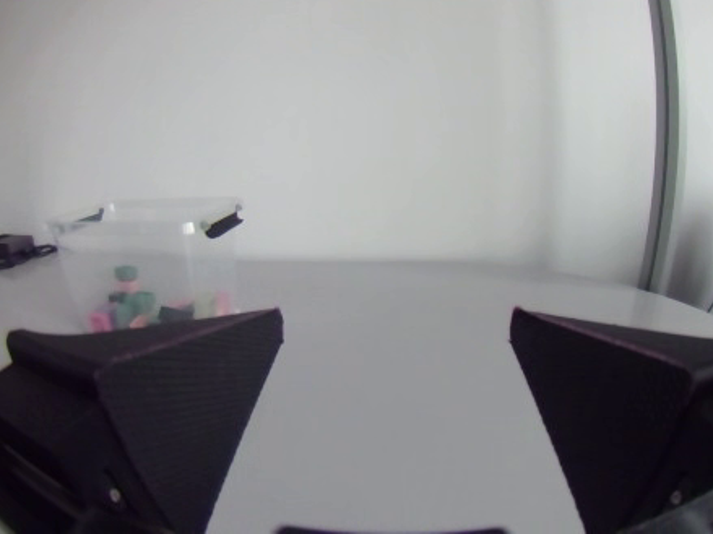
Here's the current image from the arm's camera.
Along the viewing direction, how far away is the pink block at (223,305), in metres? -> about 0.476 m
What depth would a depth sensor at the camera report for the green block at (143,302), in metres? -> about 0.379 m
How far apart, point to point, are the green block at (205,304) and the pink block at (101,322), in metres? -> about 0.185 m
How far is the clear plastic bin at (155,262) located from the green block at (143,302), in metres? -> about 0.071 m
